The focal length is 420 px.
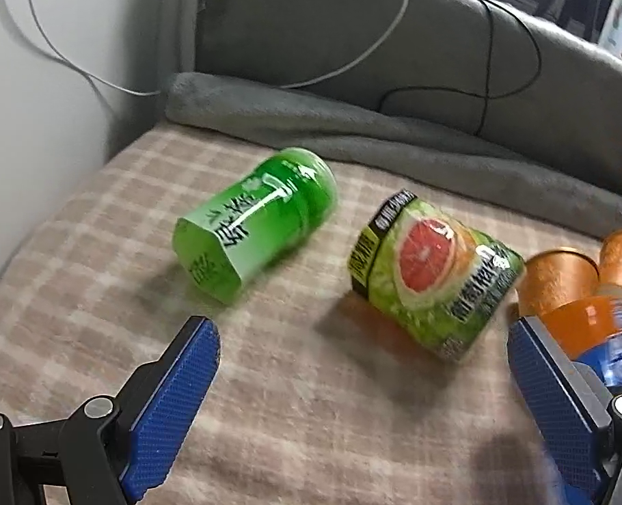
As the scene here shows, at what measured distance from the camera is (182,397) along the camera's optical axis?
9.5 centimetres

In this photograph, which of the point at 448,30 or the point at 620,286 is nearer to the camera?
the point at 620,286

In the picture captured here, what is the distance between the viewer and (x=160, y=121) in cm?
41.6

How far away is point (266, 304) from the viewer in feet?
0.89

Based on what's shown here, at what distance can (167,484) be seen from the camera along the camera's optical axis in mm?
176

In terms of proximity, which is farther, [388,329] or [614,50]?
[614,50]

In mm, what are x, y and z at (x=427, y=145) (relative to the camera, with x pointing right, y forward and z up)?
(120, 414, 110)

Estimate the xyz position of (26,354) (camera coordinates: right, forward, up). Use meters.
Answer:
(-0.170, 0.203, -0.064)

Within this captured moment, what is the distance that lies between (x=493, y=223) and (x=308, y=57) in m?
0.26

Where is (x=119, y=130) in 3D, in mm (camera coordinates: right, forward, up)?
(-219, 426, 130)

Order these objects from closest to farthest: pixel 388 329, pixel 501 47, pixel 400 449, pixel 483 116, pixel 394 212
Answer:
pixel 400 449 → pixel 394 212 → pixel 388 329 → pixel 501 47 → pixel 483 116

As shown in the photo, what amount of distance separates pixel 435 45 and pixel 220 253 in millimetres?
298

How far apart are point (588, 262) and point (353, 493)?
230mm

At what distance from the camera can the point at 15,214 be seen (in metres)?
0.29

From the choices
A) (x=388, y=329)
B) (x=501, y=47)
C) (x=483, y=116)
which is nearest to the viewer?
(x=388, y=329)

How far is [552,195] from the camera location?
400 mm

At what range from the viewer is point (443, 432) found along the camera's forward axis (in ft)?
0.73

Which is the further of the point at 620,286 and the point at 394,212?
the point at 620,286

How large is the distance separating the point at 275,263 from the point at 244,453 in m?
0.14

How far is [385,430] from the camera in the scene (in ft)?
0.72

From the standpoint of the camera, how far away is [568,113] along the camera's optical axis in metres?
0.37

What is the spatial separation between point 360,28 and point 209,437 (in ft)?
1.23

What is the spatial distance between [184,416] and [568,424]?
8.7 centimetres
